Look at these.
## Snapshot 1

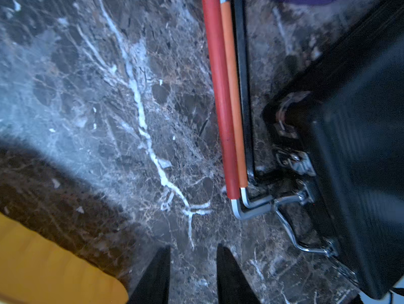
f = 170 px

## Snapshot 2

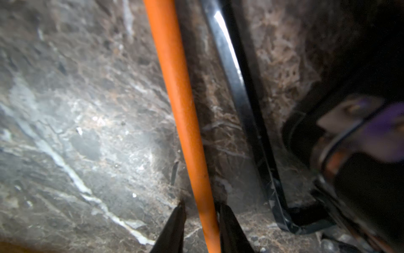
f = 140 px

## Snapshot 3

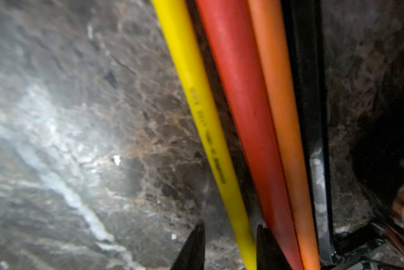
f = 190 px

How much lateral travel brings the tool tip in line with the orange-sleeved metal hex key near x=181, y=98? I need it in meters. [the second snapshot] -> left: 0.009 metres
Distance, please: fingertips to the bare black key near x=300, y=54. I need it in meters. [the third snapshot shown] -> ~0.082 metres
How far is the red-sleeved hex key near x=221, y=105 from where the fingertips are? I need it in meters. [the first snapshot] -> ~0.114 metres
